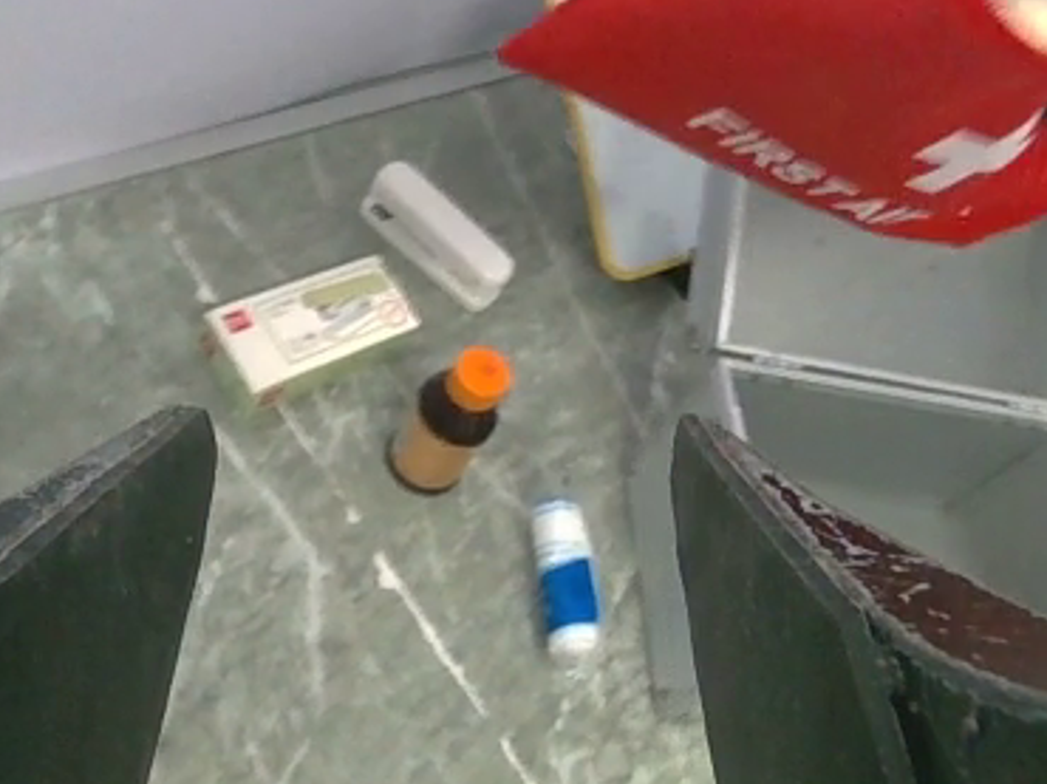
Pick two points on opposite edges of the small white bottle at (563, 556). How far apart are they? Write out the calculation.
Real span ≈ 8.7 cm
Edges: (555, 497), (578, 660)
Span in the image = √((578 - 555)² + (660 - 497)²) = 165 px
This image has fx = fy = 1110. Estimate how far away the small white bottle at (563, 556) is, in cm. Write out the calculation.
Distance = focal length · real span / span in the image = 1110 · 8.7 / 165 = 58.5 cm
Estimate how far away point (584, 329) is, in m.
0.733
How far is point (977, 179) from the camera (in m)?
0.275
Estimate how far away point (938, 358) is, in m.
0.684
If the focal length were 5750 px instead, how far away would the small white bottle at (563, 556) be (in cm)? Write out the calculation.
Distance = focal length · real span / span in the image = 5750 · 8.7 / 165 = 303.2 cm
